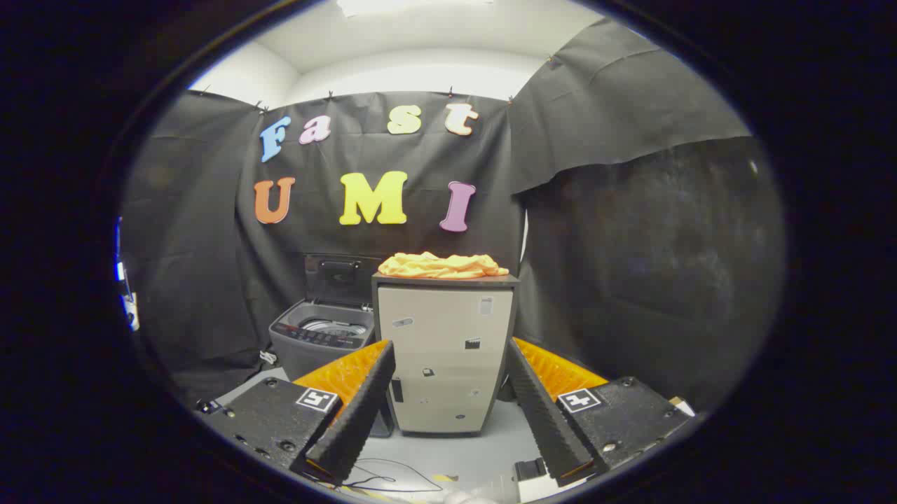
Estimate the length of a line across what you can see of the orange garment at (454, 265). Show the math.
Actual size: about 32.8 cm
Edge pixels: (381, 263), (498, 267)
Size in the image = sqrt((498 - 381)^2 + (267 - 263)^2) = 117 px
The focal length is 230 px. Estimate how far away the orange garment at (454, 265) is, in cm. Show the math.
Distance from the camera = focal length * actual size / size in the image = 230 * 32.8 / 117 = 64.5 cm
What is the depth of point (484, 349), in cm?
61.7
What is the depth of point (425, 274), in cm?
57.7
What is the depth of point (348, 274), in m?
0.821
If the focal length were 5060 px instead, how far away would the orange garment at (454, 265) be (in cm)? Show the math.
Distance from the camera = focal length * actual size / size in the image = 5060 * 32.8 / 117 = 1418.5 cm
